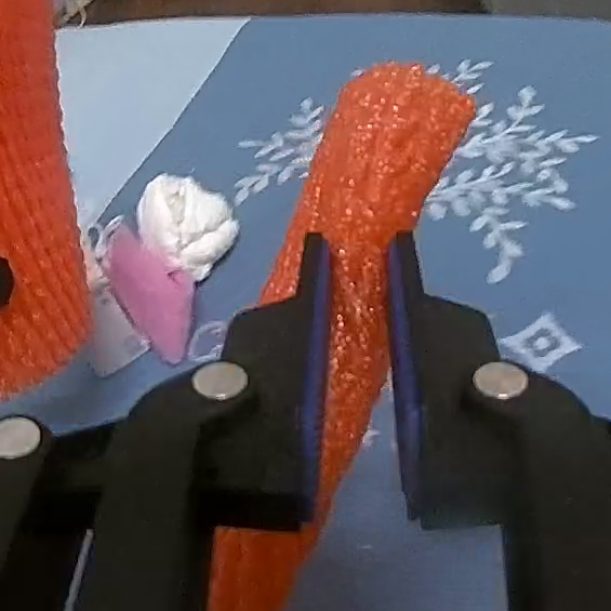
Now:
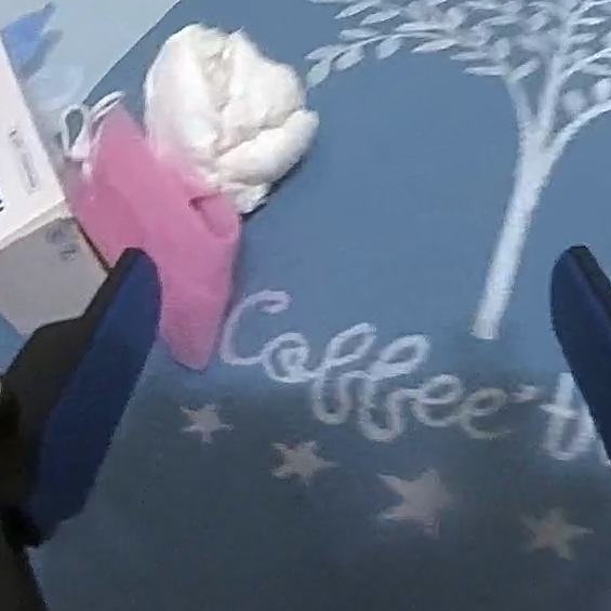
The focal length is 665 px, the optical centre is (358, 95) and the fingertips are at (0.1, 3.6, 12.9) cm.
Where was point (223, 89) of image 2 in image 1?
[180, 213]
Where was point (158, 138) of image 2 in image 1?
[147, 241]
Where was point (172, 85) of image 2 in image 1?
[151, 213]
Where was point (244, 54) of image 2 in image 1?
[192, 191]
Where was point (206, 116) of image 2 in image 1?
[171, 229]
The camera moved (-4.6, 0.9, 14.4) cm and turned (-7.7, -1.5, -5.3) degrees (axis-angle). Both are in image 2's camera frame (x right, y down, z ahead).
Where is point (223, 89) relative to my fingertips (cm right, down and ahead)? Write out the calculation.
Match in image 1: (180, 213)
Lens distortion: too large to triangulate
Depth by eye: about 18.5 cm
Right of the camera = (x - centre x) * depth / focal length = (223 - 358) * 18.5 / 665 = -3.8 cm
Down from the camera = (y - centre y) * depth / focal length = (89 - 95) * 18.5 / 665 = -0.2 cm
From the fingertips = (right, down, depth) - fingertips = (-3.8, -0.2, 18.5) - (0.1, 3.6, 12.9) = (-3.9, -3.8, 5.6) cm
Would closing now pinch that exact spot? no
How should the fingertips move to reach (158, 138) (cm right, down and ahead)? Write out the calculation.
Match in image 1: (147, 241)
Lens distortion: too large to triangulate
Depth by eye: about 17.9 cm
Right of the camera: about -5.6 cm
Down from the camera: about 1.2 cm
From the fingertips = (right, down, depth) - fingertips = (-5.6, 1.2, 17.9) - (0.1, 3.6, 12.9) = (-5.7, -2.4, 5.0) cm
Would closing now pinch that exact spot? no
